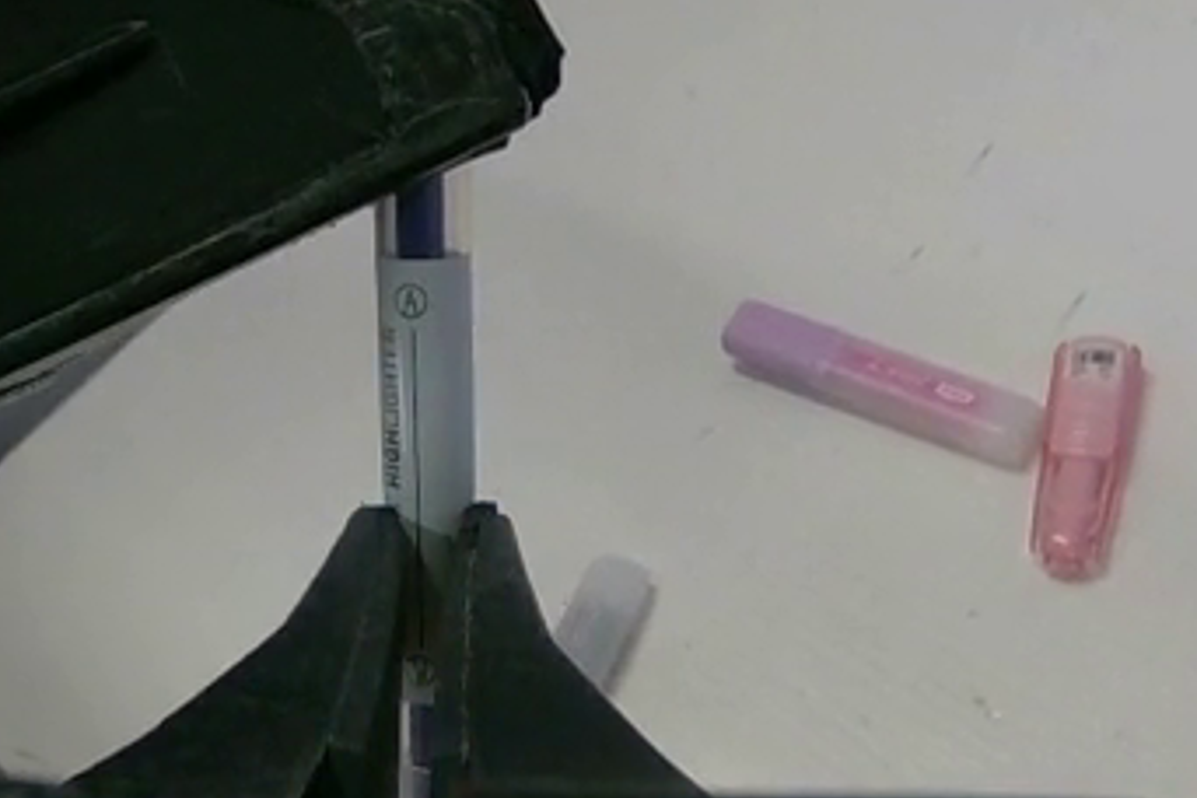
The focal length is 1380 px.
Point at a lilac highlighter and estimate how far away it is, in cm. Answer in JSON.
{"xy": [785, 348], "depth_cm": 49.2}
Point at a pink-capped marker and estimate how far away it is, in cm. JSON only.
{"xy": [1097, 390], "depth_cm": 43.7}
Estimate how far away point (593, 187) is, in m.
0.613
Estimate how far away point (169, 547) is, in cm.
57.5
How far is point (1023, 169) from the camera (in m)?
0.523
